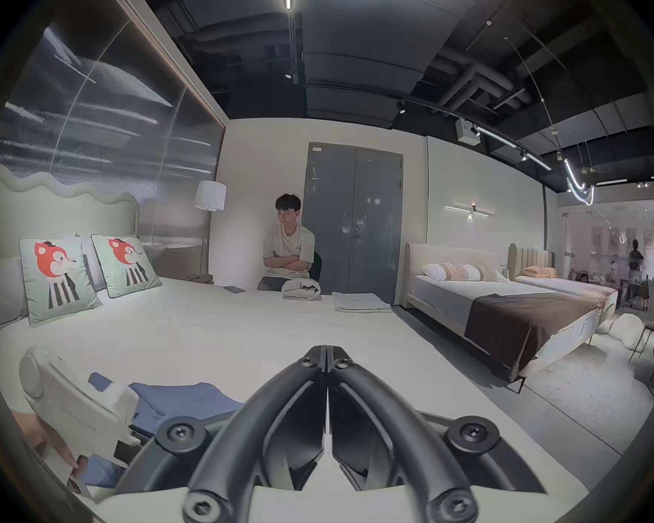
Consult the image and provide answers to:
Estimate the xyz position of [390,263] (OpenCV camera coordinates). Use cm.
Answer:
(92.5, 3.7, 294.9)

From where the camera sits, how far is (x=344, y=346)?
25.42 inches

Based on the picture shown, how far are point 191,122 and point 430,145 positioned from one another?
136.61 inches

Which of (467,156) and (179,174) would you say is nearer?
(179,174)

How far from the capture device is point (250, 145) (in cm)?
267.2

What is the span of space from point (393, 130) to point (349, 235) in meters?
1.862

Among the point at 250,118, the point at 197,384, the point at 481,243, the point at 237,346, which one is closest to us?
the point at 197,384

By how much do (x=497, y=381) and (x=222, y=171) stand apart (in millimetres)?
3885

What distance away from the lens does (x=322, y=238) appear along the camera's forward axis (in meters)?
2.848

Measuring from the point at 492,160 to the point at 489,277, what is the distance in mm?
2397

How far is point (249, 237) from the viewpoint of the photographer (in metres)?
2.745

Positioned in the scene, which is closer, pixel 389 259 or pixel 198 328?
pixel 198 328

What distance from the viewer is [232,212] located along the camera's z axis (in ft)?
8.869

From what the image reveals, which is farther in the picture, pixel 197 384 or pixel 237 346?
pixel 237 346

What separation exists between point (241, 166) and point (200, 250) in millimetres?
1324

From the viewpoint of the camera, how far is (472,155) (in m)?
2.850

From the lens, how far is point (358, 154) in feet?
9.135

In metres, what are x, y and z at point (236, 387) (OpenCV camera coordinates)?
(-0.202, 0.279, 0.384)

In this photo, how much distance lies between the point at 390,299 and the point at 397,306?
0.454ft

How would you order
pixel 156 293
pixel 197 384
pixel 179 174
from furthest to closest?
pixel 179 174 → pixel 156 293 → pixel 197 384

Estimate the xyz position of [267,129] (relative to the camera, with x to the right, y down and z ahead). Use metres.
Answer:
(-0.911, -1.978, 2.665)

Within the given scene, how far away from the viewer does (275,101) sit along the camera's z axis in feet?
8.597

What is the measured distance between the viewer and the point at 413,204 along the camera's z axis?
2.890 meters
